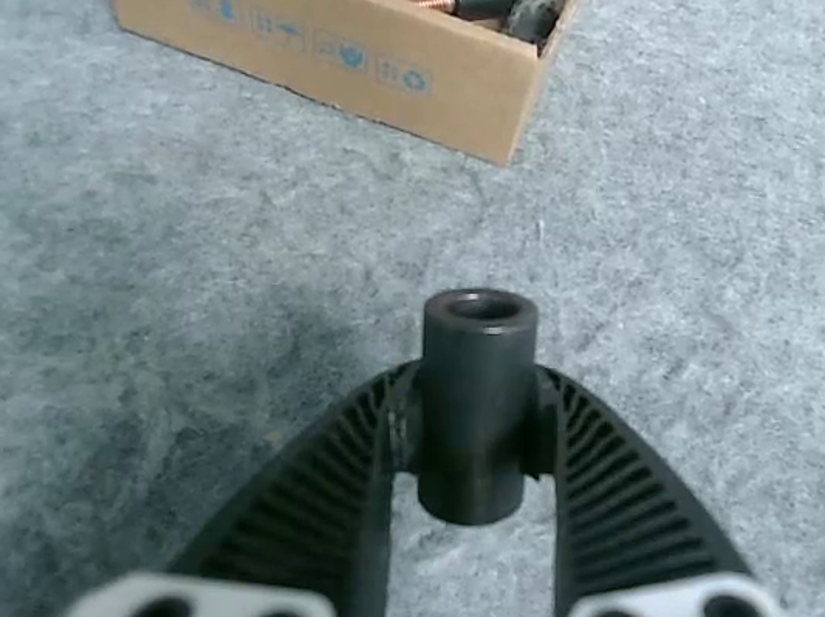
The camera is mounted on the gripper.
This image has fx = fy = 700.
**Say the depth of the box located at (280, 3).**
roughly 22.3 centimetres

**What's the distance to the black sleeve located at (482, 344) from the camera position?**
roughly 11.1 centimetres

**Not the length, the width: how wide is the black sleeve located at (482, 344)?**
roughly 1.8 centimetres

